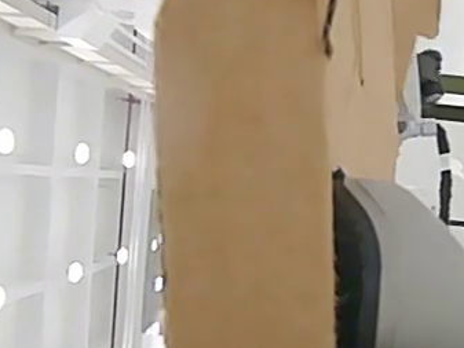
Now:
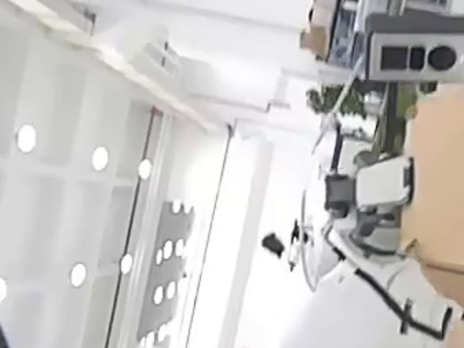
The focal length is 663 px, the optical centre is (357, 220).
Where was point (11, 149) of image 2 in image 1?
out of view
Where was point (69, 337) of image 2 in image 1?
[74, 335]
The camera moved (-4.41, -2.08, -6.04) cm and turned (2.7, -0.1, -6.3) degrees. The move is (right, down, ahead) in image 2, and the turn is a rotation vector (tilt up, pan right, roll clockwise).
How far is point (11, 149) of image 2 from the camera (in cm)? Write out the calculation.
Same point in image 1: out of view, so can't triangulate
Depth ≈ 499.4 cm
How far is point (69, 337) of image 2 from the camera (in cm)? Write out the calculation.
Same point in image 1: (74, 335)
Lens distortion: too large to triangulate
Depth ≈ 582.3 cm
